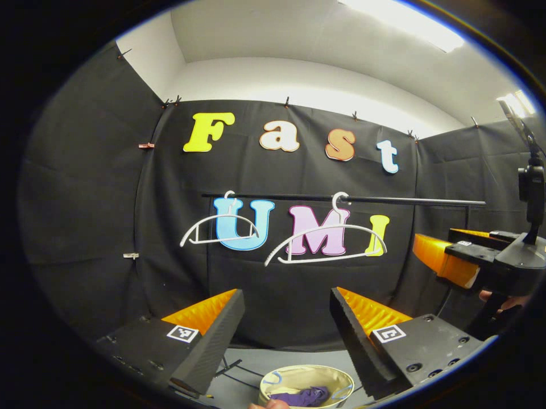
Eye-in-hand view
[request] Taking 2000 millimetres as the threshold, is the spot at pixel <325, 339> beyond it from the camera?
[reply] No
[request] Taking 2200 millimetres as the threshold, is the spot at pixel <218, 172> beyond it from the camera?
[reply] No
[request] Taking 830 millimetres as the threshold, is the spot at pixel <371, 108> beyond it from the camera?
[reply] Yes
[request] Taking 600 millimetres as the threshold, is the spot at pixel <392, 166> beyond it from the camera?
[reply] Yes
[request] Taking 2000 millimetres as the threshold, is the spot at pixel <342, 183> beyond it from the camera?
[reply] No
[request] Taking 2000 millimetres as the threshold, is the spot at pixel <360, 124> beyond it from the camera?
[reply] No
